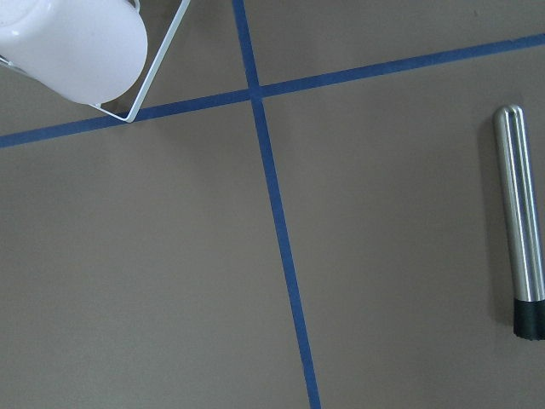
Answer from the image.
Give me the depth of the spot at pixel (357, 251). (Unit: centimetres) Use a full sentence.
The spot at pixel (357, 251) appears at a camera distance of 36.4 cm.
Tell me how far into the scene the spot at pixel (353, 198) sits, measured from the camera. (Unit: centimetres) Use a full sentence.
The camera sees the spot at pixel (353, 198) at a depth of 35.9 cm.
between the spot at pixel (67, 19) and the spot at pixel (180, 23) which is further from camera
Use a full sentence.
Seen from the camera, of the spot at pixel (67, 19) and the spot at pixel (180, 23) the further one is the spot at pixel (180, 23).
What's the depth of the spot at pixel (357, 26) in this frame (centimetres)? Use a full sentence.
Looking through the camera, the spot at pixel (357, 26) is about 34.5 cm away.
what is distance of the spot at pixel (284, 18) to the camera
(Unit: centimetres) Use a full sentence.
From the viewpoint of this photo, the spot at pixel (284, 18) is 34.2 cm away.
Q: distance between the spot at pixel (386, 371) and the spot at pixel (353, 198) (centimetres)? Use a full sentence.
Measured in 3D, the distance from the spot at pixel (386, 371) to the spot at pixel (353, 198) is 16.7 cm.
